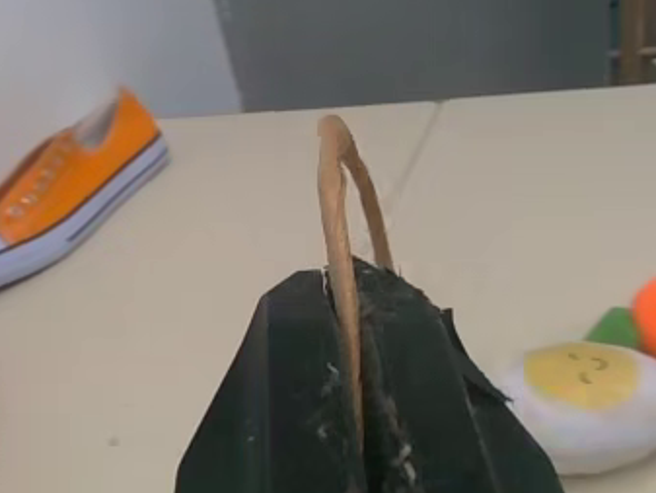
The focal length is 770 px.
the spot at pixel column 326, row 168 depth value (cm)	9.7
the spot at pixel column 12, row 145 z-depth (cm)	72.2
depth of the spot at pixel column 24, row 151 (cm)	73.4
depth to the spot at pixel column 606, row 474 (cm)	34.3
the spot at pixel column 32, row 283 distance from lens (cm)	58.8
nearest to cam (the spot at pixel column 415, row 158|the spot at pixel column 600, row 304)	spot at pixel column 600, row 304
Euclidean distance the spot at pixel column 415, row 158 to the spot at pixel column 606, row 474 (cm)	33.5
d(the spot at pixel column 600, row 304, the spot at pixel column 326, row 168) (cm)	36.4
